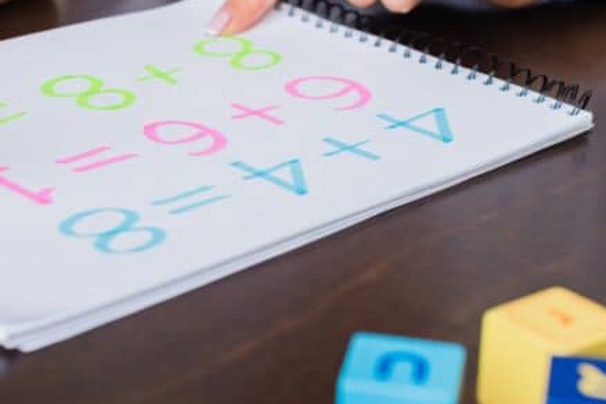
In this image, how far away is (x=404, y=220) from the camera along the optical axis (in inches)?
23.5

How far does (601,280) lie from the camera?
1.81ft

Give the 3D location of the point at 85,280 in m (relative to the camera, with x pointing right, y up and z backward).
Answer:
(-0.08, -0.03, -0.52)

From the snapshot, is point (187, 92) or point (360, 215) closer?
point (360, 215)

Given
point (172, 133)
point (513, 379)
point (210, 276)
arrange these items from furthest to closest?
point (172, 133), point (210, 276), point (513, 379)

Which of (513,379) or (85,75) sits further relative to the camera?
(85,75)

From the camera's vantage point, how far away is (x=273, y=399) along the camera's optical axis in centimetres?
46

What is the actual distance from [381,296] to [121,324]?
0.32 ft

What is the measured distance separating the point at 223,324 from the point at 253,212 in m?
0.08

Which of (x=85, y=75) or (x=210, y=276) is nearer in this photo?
(x=210, y=276)

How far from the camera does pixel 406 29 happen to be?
2.76ft

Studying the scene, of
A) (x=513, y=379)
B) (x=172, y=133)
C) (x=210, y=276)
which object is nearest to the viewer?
(x=513, y=379)

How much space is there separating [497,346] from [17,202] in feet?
0.73

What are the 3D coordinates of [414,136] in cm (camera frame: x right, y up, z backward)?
(5, 3, -66)

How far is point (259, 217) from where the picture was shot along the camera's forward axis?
1.88 ft

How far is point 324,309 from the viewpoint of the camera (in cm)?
52

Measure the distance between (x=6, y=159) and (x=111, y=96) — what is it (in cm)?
9

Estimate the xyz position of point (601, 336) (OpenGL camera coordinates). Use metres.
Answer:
(0.09, -0.04, -0.45)

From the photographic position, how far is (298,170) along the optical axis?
0.62m

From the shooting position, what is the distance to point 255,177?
2.00ft

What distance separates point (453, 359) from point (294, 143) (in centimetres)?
24

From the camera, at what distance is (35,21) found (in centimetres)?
83

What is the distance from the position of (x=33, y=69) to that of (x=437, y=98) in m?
0.21
